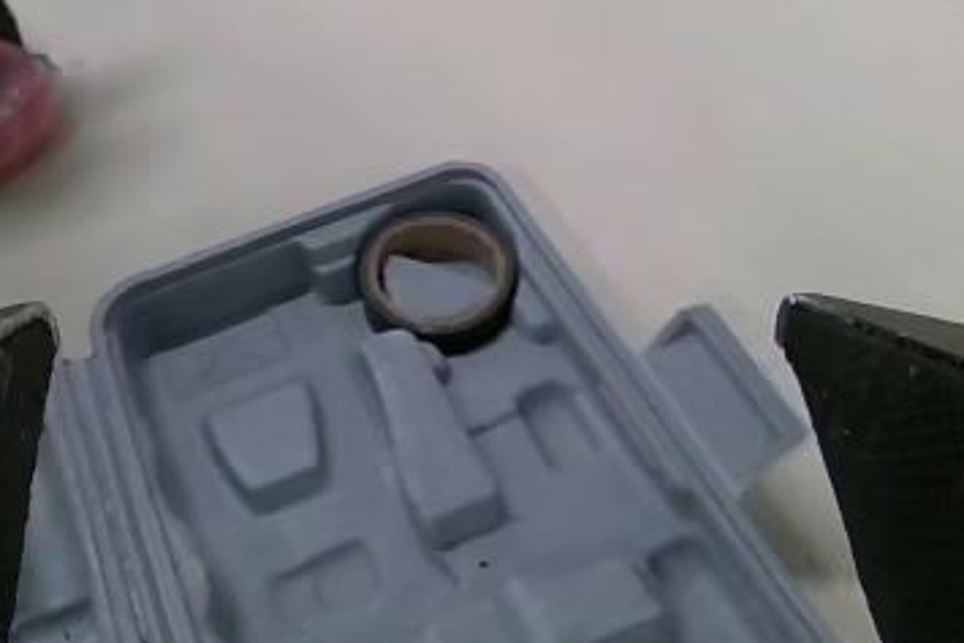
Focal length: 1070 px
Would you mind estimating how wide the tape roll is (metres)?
roughly 0.041 m
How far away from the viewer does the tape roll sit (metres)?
roughly 0.299 m
